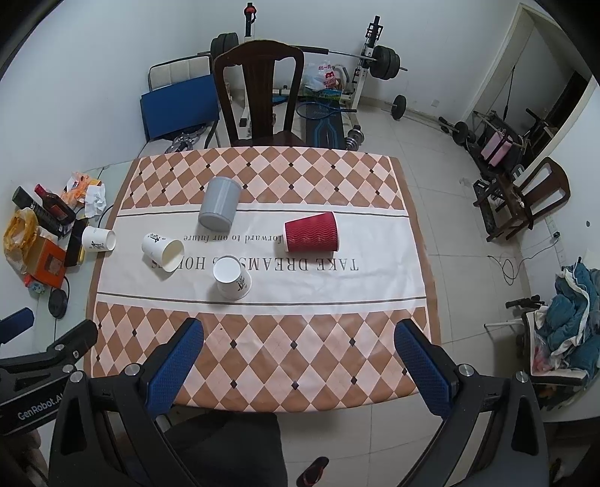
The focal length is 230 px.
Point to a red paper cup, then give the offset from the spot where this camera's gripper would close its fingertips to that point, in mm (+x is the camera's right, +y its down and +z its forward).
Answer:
[311,234], offset (24, -76, 329)

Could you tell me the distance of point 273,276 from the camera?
48.7cm

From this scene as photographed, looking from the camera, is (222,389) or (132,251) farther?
(132,251)

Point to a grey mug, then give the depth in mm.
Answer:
[219,202], 460 mm

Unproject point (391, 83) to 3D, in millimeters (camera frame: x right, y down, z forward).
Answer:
(973, -1795, 1784)

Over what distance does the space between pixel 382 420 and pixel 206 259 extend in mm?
1185

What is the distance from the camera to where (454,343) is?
114.3 centimetres

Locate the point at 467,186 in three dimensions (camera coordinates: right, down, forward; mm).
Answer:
(1651, -661, 1743)

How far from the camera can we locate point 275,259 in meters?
0.502

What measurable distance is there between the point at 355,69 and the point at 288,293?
2165 millimetres

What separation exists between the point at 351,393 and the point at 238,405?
0.227 m

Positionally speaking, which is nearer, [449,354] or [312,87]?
[449,354]

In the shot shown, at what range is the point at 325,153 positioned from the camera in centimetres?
65.0

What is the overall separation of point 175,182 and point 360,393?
704 millimetres

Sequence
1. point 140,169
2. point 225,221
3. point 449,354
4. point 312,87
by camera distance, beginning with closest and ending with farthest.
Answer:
point 225,221 → point 140,169 → point 449,354 → point 312,87

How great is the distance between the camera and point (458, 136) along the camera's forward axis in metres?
1.994

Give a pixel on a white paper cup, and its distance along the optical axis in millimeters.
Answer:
[230, 278], 389 millimeters

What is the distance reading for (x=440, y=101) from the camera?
185.8cm

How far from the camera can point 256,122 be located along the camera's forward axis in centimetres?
102.7

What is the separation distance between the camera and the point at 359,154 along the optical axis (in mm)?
664
